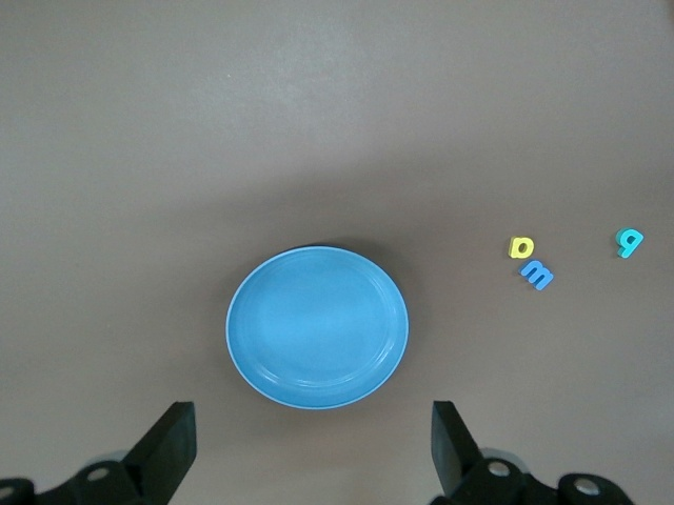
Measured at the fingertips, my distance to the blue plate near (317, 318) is 29.6 cm.
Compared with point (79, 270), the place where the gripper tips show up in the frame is lower.
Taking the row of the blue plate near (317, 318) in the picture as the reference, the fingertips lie below it.
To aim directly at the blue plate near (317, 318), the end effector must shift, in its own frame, down.
